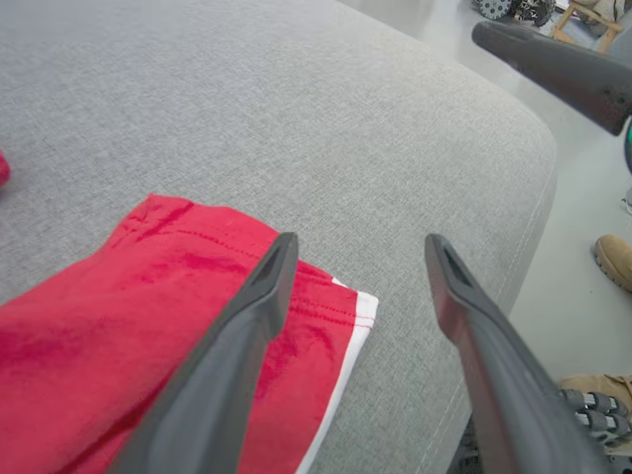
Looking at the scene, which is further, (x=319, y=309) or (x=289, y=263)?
(x=319, y=309)

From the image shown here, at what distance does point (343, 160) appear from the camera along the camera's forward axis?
212mm

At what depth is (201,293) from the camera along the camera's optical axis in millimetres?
117

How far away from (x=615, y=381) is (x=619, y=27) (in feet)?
5.72

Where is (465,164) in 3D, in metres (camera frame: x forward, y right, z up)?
(0.247, 0.121, 0.059)

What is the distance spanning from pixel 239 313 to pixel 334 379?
7.0cm

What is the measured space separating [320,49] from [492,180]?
206 mm

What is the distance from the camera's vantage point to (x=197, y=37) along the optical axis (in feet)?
0.91

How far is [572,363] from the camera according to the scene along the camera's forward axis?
1.692 ft

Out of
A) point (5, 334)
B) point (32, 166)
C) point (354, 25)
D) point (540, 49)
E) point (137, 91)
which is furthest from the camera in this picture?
point (354, 25)

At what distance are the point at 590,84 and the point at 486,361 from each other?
0.382ft

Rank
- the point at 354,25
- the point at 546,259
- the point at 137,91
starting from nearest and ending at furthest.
the point at 137,91 → the point at 354,25 → the point at 546,259

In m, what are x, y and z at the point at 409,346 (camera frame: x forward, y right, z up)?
(0.155, 0.046, -0.054)

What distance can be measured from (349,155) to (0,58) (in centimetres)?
23.5

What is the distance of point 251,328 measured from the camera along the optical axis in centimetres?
7.6

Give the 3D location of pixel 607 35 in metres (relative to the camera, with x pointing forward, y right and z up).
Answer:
(1.299, 1.384, 0.960)

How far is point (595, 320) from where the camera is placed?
1.901ft

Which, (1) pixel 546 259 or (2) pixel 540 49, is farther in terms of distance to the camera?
(1) pixel 546 259

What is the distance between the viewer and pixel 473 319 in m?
0.07

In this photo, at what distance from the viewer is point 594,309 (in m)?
0.59

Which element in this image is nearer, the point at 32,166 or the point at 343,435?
the point at 343,435

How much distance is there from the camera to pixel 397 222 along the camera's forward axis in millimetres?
193

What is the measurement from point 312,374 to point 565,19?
2184 millimetres
